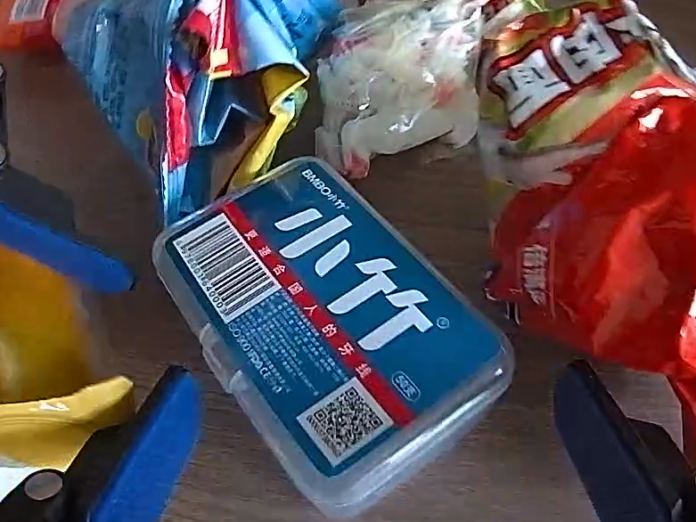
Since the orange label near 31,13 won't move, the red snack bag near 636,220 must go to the left in the image to meet it.
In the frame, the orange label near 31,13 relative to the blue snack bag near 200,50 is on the left.
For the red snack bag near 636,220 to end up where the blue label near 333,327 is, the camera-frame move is 6.2 cm left, 2.3 cm down and 1.8 cm forward.
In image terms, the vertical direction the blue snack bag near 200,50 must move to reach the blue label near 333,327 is down.
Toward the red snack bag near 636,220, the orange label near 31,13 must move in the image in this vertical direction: down.
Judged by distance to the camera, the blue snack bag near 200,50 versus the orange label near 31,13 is closer.
